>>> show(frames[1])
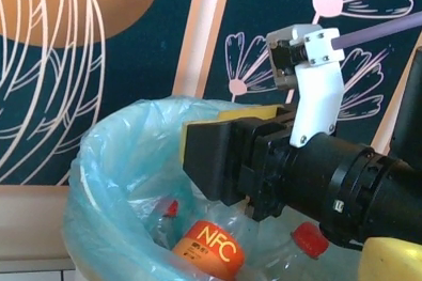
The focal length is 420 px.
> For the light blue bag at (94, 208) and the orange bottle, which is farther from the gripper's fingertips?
the orange bottle
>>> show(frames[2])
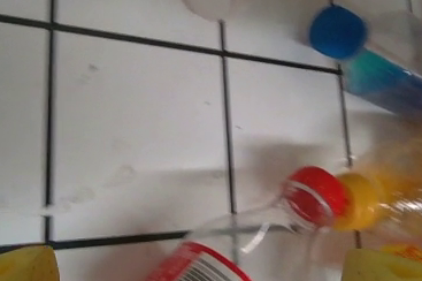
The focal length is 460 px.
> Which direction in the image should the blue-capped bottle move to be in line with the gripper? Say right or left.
left
